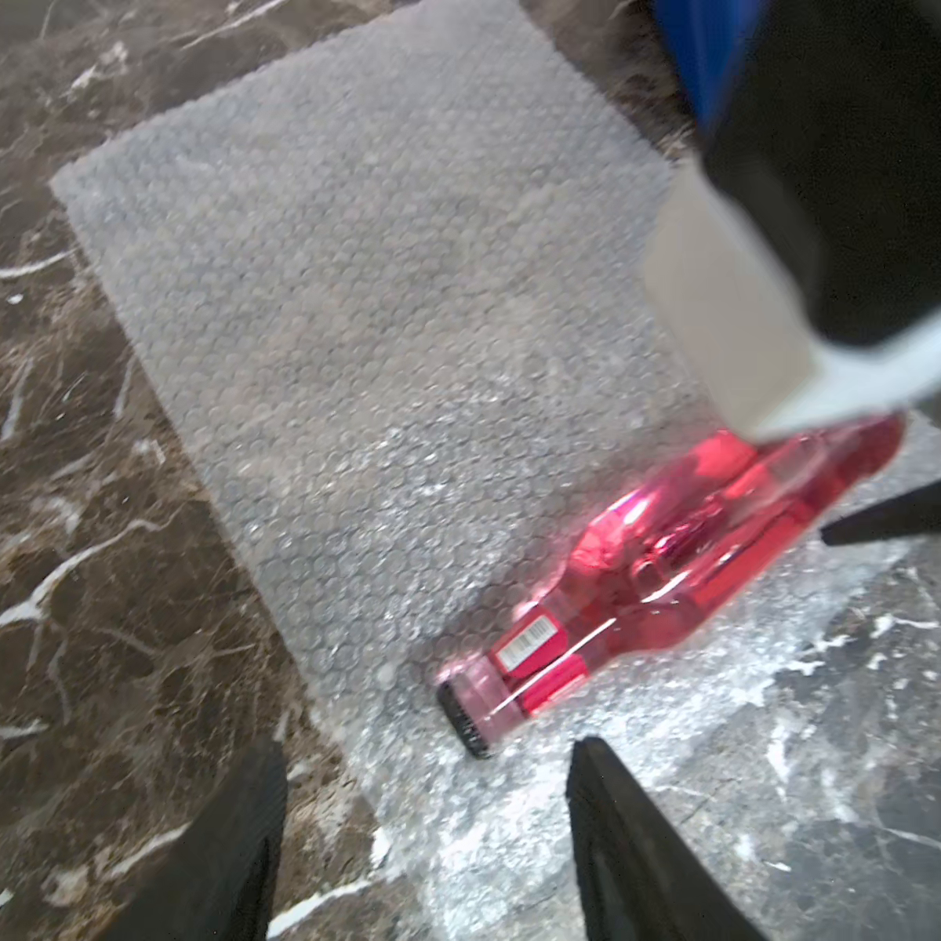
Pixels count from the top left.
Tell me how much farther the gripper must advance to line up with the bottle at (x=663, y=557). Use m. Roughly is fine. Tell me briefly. Something like 0.10 metres.
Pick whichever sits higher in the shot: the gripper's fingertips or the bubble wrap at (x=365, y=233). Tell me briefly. The bubble wrap at (x=365, y=233) is higher in the shot.
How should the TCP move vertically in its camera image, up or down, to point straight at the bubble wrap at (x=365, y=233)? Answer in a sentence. It has to go up to point at the bubble wrap.
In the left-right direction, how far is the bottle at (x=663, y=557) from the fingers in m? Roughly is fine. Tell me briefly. Probably 0.09 metres right.
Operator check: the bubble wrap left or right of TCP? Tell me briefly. left
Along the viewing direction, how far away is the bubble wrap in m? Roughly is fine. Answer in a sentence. Its depth is about 0.29 metres.
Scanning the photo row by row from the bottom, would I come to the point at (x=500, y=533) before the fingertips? No.
